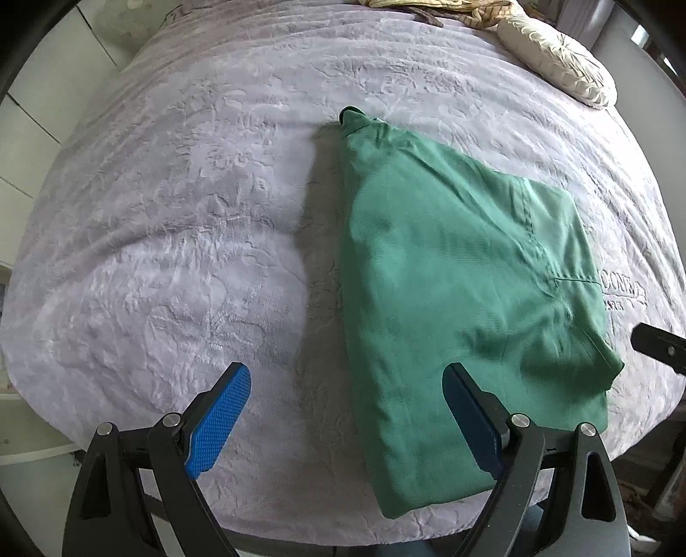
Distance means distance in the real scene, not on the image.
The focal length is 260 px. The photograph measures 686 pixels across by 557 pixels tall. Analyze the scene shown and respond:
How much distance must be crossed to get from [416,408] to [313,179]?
23.8cm

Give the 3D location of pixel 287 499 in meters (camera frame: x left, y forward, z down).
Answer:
(0.055, 0.183, 0.198)

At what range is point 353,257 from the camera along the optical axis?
0.652 ft

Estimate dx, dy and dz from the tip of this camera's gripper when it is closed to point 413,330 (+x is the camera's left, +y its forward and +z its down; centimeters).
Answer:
(-4.6, 4.2, -0.7)

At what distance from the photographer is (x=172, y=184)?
26.3cm

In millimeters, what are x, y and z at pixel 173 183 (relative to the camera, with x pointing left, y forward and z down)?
(220, 264, -137)

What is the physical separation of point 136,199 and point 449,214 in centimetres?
38.3

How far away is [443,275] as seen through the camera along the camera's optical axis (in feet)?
0.606

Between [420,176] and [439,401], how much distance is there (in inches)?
7.17

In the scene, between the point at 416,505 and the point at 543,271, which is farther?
the point at 543,271

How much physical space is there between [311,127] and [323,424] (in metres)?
0.324

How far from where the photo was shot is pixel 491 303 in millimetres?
178

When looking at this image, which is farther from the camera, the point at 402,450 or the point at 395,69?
the point at 395,69

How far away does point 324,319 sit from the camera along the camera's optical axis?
0.226m

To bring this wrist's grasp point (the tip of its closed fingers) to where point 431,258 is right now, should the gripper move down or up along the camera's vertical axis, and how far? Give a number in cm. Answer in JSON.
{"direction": "up", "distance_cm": 5.8}

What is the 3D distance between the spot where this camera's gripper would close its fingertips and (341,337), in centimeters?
9.1

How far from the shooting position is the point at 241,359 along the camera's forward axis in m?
0.216

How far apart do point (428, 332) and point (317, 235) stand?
139mm

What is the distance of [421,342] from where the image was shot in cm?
17.0

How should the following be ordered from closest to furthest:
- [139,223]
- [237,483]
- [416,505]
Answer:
[416,505]
[237,483]
[139,223]

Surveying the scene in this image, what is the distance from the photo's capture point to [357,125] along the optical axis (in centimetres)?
23.9

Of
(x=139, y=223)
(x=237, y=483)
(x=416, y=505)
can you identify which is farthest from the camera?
(x=139, y=223)

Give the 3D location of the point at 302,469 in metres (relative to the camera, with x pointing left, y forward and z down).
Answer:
(0.038, 0.191, 0.161)

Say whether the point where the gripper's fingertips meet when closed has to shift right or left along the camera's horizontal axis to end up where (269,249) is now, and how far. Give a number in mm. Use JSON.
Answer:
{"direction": "left", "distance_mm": 74}

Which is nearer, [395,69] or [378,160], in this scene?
[378,160]

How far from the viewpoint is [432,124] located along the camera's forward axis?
0.274 metres

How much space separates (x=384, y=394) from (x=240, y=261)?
0.180m
